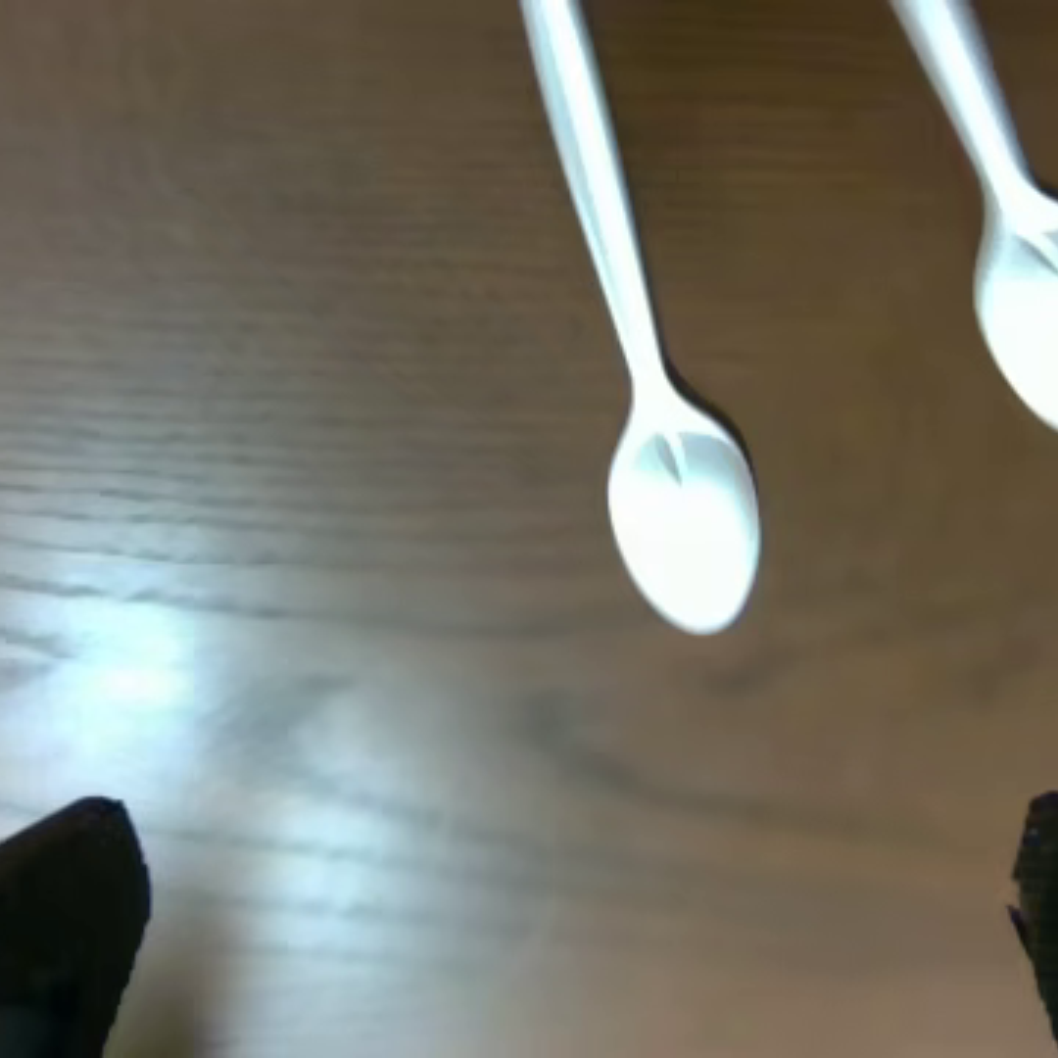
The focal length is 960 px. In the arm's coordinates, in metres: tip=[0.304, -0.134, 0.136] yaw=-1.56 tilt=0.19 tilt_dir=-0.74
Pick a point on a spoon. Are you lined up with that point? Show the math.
Spoon: at (1056, 312)
Where the gripper would land: (486, 489)
Error right in the image ≈ 0.143 m
Error up in the image ≈ 0.043 m
Image right, in the arm's axes = (cos(yaw), sin(yaw)) = (cos(-1.56), sin(-1.56)) = (0.011, -1.000)
Image up, in the arm's axes = (-sin(yaw), cos(yaw)) = (1.000, 0.011)
Move = error right × image right + error up × image up = 0.143 × (0.011, -1.000) + 0.043 × (1.000, 0.011) = (0.045, -0.143) m
Target = tip + move = (0.304, -0.134) + (0.045, -0.143) = (0.349, -0.277) m
Length of the move = √(0.045² + (-0.143)²) = 0.150 m
Lined up (within 0.02 m)? 0.150 ≥ 0.02, so no
